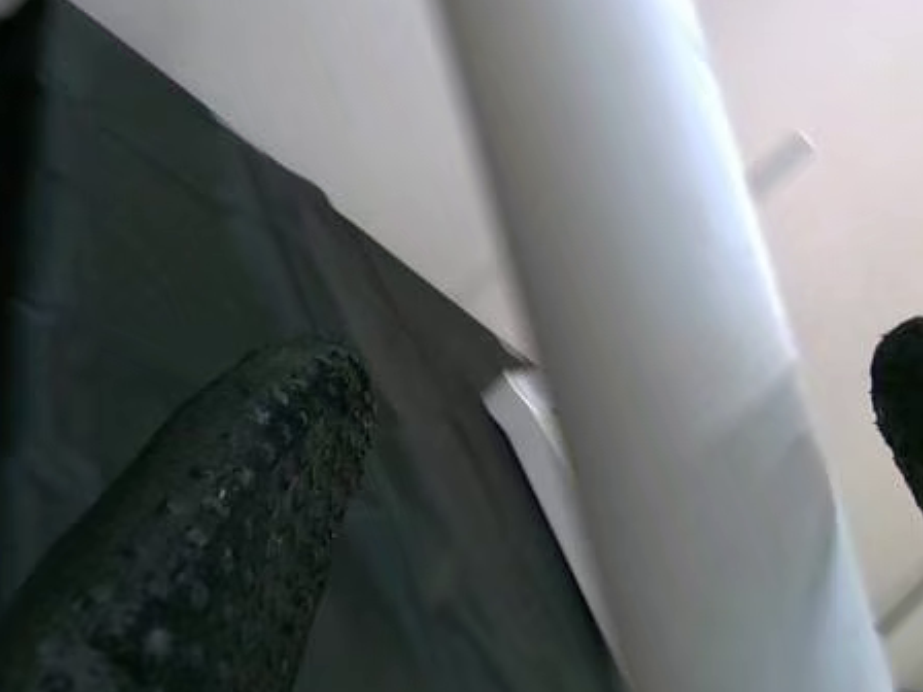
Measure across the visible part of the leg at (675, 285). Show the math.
Real span: about 2.9 cm
Edge pixels: (530, 325), (768, 260)
Span in the image = sqrt((768 - 530)^2 + (325 - 260)^2) = 247 px
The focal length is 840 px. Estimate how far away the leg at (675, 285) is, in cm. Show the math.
Distance from the camera = focal length * real span / span in the image = 840 * 2.9 / 247 = 9.9 cm
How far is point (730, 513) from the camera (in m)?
0.087
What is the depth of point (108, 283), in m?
0.396
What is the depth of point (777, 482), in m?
0.088
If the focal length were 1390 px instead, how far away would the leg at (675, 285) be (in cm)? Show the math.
Distance from the camera = focal length * real span / span in the image = 1390 * 2.9 / 247 = 16.3 cm
